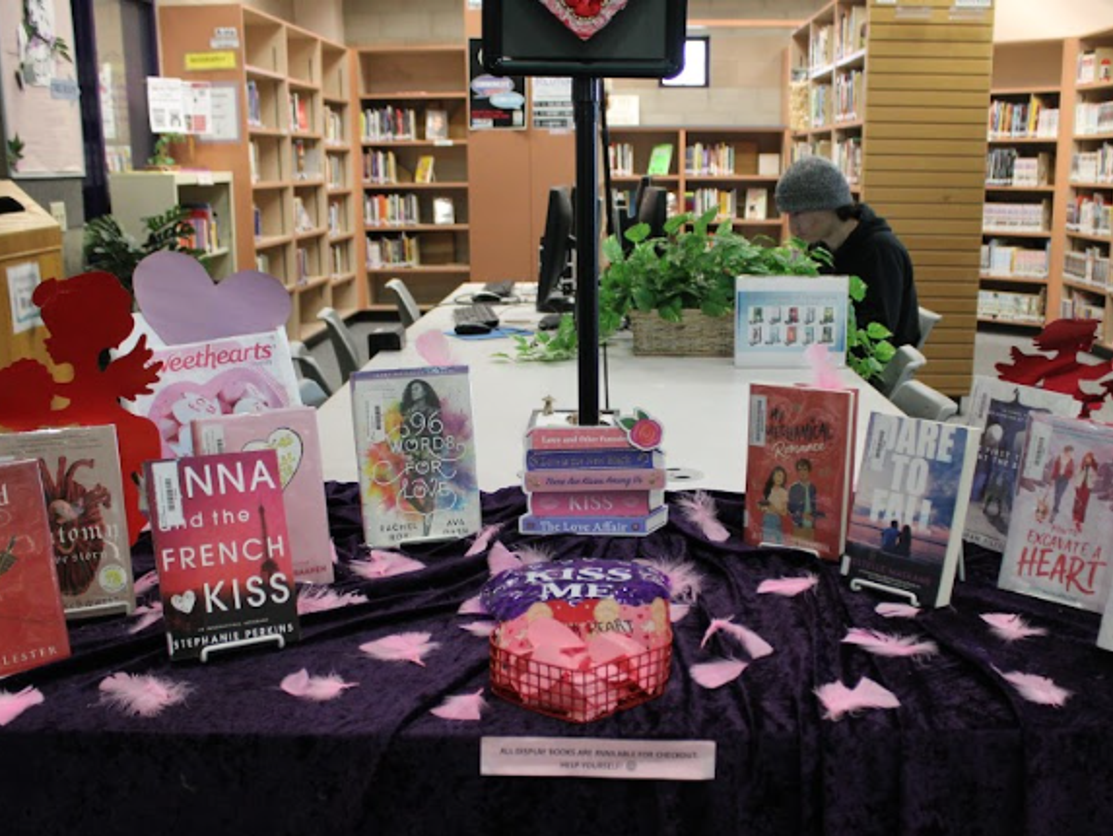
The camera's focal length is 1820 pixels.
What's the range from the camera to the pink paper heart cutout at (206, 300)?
7.1 feet
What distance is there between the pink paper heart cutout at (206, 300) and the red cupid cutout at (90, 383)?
0.8 feet
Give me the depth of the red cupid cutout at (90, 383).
6.4 feet
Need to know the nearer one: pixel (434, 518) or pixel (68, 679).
Pixel (68, 679)
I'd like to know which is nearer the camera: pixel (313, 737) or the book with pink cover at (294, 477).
Pixel (313, 737)
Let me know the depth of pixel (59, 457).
6.3 feet
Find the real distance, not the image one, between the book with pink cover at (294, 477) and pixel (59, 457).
0.8 feet
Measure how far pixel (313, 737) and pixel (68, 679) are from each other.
0.9 feet
